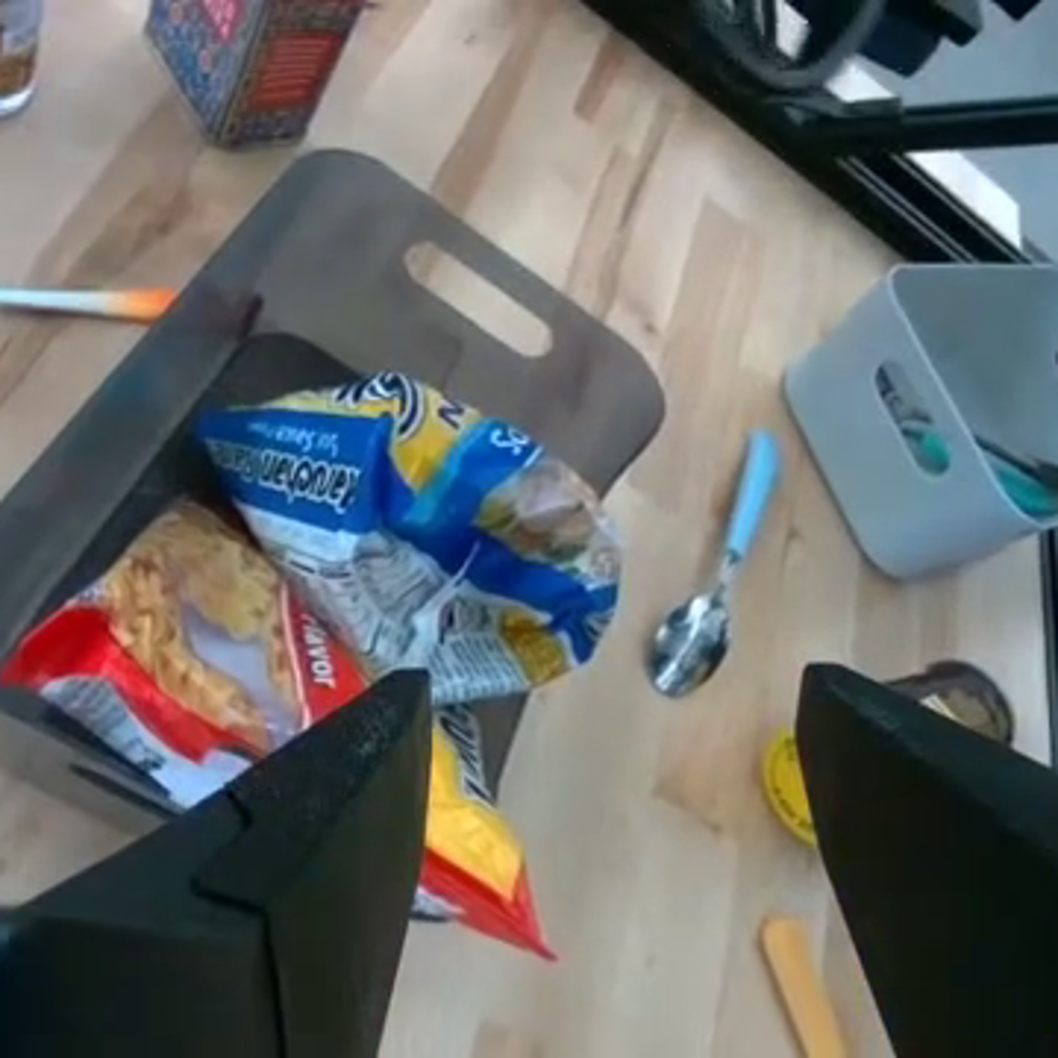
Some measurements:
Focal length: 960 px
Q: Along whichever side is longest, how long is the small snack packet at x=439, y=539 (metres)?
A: The estimated length of the small snack packet at x=439, y=539 is 0.099 meters.
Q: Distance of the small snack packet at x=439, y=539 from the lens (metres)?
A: In camera coordinates, the small snack packet at x=439, y=539 has a depth of 0.225 meters.
